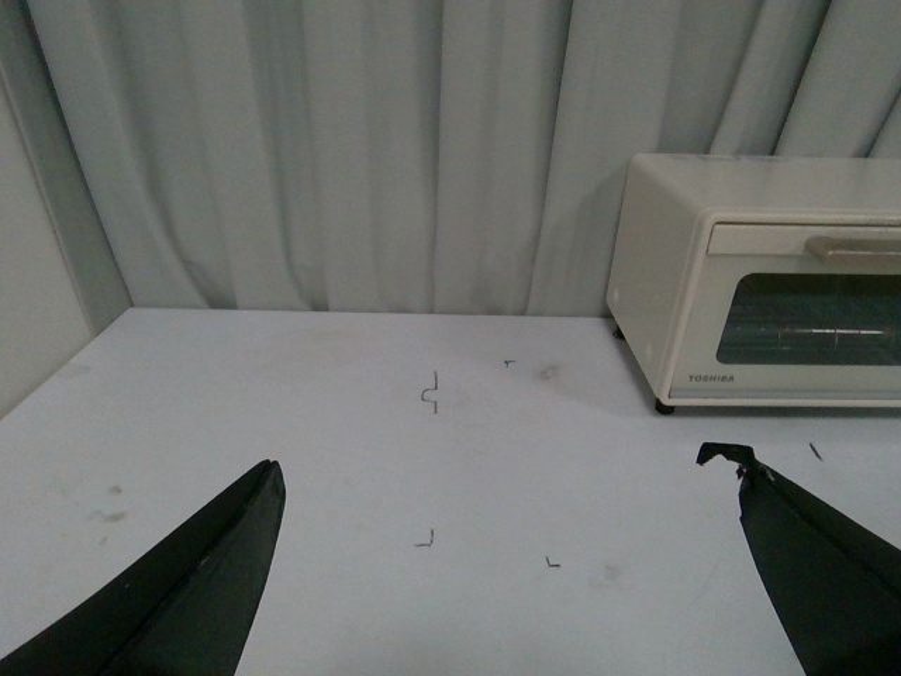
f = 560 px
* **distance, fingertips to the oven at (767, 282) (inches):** 17.1
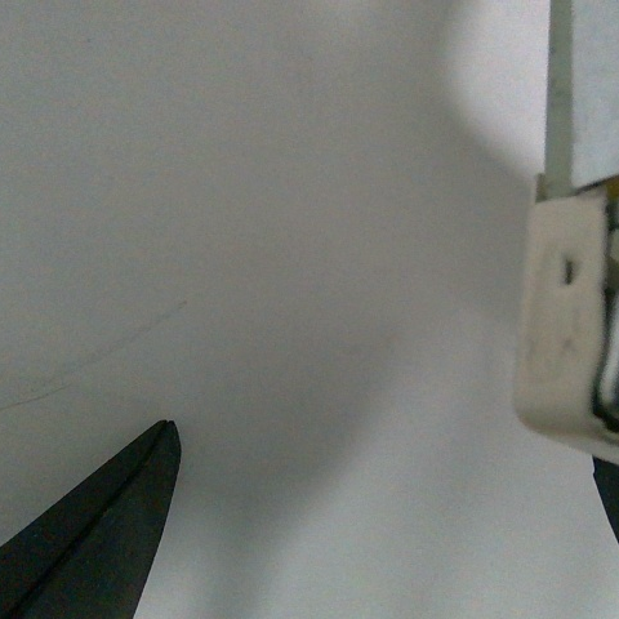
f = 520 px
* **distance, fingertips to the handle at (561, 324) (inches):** 2.1
